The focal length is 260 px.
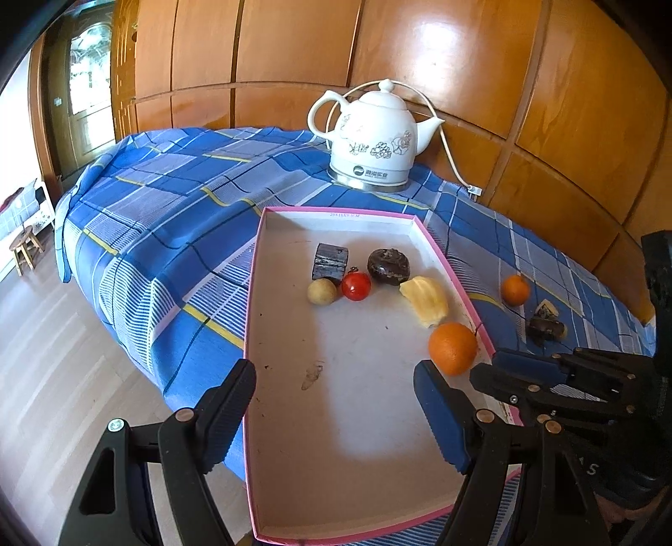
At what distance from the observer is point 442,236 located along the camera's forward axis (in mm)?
308

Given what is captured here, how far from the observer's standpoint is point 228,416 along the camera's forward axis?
78mm

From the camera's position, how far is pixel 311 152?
482 millimetres

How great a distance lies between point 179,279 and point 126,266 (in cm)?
8.5

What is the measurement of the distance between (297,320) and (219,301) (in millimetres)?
73

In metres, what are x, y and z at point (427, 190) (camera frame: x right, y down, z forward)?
(0.189, -0.208, 0.467)

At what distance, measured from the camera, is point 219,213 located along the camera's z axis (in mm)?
280

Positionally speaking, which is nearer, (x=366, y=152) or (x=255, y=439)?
(x=255, y=439)

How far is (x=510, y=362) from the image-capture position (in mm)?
142

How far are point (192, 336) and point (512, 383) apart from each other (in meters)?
0.229

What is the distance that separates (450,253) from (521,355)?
0.171 meters

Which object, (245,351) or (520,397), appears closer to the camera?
(520,397)

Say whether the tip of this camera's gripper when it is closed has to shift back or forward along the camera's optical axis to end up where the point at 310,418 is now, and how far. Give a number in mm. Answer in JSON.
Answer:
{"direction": "forward", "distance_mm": 27}

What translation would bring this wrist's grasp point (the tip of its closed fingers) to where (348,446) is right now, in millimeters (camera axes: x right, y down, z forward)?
(10, 66, 17)

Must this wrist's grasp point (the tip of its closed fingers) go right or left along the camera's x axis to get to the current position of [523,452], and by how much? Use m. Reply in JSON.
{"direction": "right", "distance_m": 0.060}

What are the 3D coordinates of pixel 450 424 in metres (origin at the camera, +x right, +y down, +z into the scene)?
(0.039, 0.044, 0.072)

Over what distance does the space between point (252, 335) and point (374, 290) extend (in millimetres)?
121

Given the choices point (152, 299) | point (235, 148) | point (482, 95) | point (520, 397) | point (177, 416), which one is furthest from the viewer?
point (235, 148)

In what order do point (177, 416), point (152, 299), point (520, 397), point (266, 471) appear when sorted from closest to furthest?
point (177, 416)
point (520, 397)
point (266, 471)
point (152, 299)

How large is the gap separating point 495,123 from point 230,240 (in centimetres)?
55.5

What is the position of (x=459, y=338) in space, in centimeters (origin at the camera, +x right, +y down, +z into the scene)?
(9.3, 3.4, 17.4)

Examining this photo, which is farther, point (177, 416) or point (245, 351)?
point (245, 351)

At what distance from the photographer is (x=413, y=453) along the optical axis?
0.147 m

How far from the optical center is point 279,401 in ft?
0.535

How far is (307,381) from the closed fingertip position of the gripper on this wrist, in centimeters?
5.7

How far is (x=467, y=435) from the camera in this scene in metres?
0.063

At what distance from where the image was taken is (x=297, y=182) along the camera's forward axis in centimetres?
39.1
